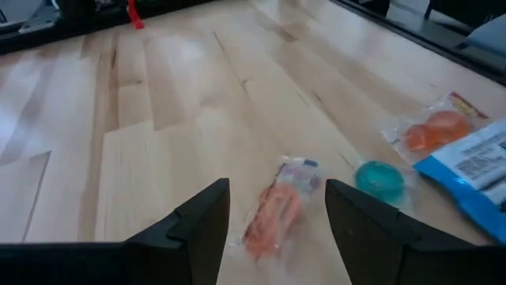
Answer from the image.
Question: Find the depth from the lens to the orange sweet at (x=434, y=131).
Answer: Roughly 17.2 centimeters from the viewpoint.

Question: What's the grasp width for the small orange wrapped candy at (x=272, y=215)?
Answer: It's about 2.7 centimeters across.

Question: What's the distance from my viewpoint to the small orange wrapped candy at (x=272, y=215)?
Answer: Somewhere near 15.0 centimeters.

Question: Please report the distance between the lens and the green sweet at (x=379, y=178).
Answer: Looks like 14.8 centimeters.

